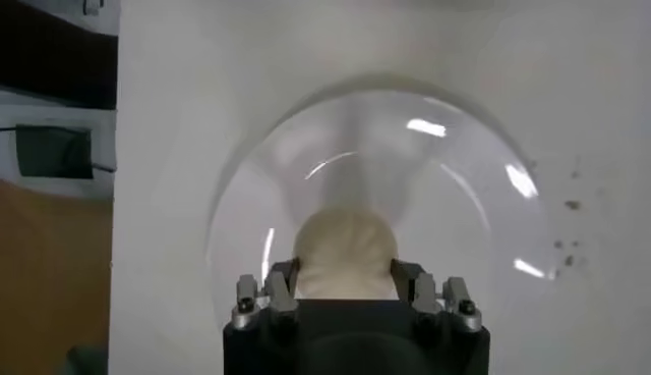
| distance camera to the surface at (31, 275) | 102.9 cm |
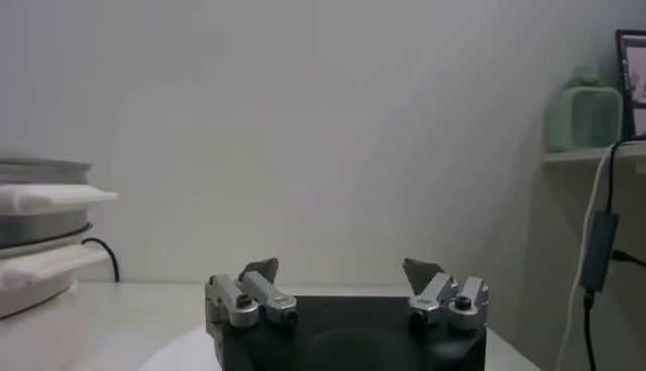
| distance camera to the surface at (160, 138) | 63.9 cm |
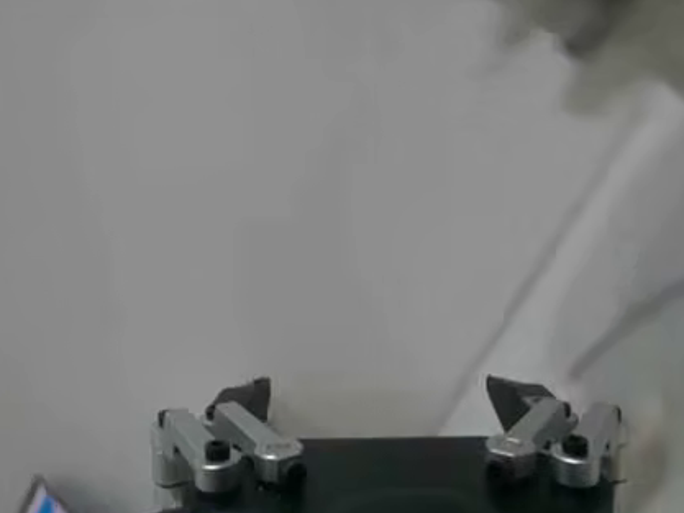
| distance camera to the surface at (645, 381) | 36.7 cm |
